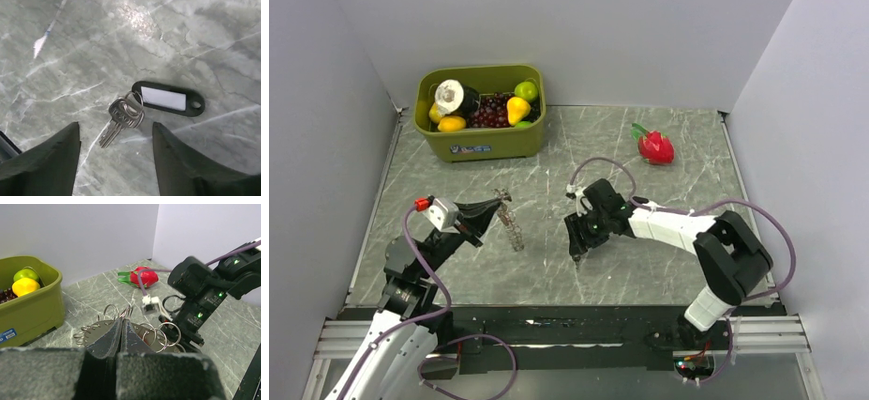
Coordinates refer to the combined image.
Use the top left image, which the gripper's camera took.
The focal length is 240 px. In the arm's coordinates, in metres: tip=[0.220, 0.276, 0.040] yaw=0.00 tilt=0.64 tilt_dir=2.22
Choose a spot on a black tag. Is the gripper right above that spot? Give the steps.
Black tag: at (166, 98)
Where the gripper would land: (132, 110)
Error right in the picture ≈ 0.024 m
Error up in the picture ≈ 0.014 m
Picture right, in the arm's axes = (cos(yaw), sin(yaw)) = (cos(0.00), sin(0.00)) = (1.000, 0.000)
Picture up, in the arm's axes = (-sin(yaw), cos(yaw)) = (0.000, 1.000)
Move = error right × picture right + error up × picture up = 0.024 × (1.000, 0.000) + 0.014 × (0.000, 1.000) = (0.024, 0.014) m
New position = tip + move = (0.220, 0.276) + (0.024, 0.014) = (0.244, 0.290) m
Length of the move = √(0.024² + 0.014²) = 0.028 m
Lined up (within 0.02 m)? 0.028 ≥ 0.02, so no
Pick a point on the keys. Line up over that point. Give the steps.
Keys: at (120, 117)
Where the gripper would land: (132, 110)
Error right in the picture ≈ -0.009 m
Error up in the picture ≈ -0.007 m
Picture right, in the arm's axes = (cos(yaw), sin(yaw)) = (cos(0.00), sin(0.00)) = (1.000, 0.000)
Picture up, in the arm's axes = (-sin(yaw), cos(yaw)) = (0.000, 1.000)
Move = error right × picture right + error up × picture up = -0.009 × (1.000, 0.000) + (-0.007) × (0.000, 1.000) = (-0.009, -0.007) m
New position = tip + move = (0.220, 0.276) + (-0.009, -0.007) = (0.211, 0.269) m
Length of the move = √((-0.009)² + (-0.007)²) = 0.011 m
Lined up to begin with (within 0.02 m)? 0.011 < 0.02, so yes
